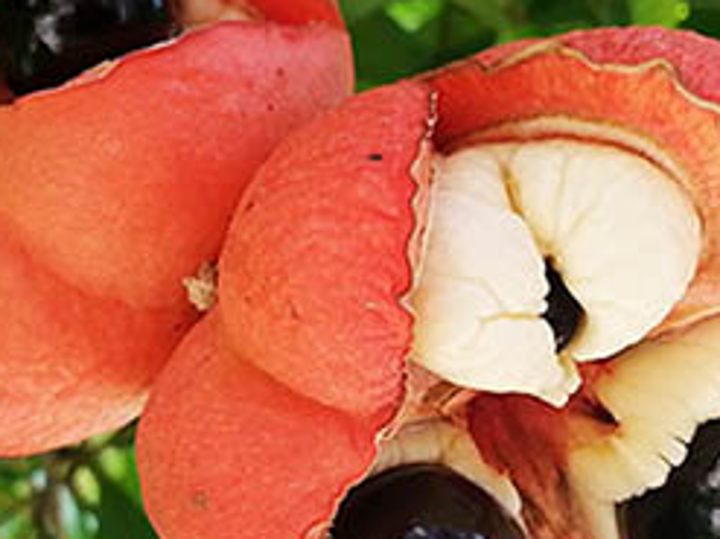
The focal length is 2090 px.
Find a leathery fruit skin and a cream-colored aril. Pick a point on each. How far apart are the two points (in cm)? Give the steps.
Leathery fruit skin: at (389, 409), depth ≈ 18.3 cm
Cream-colored aril: at (564, 228), depth ≈ 19.2 cm
Gap in the image plane ≈ 2.3 cm
Depth gap = 19.2 - 18.3 = 0.9 cm
Distance = sqrt(gap in the image plane^2 + depth gap^2) = sqrt(2.3^2 + 0.9^2) = 2.5 cm
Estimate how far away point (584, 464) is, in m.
0.21
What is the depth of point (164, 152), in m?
0.20
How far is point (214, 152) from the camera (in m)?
0.20
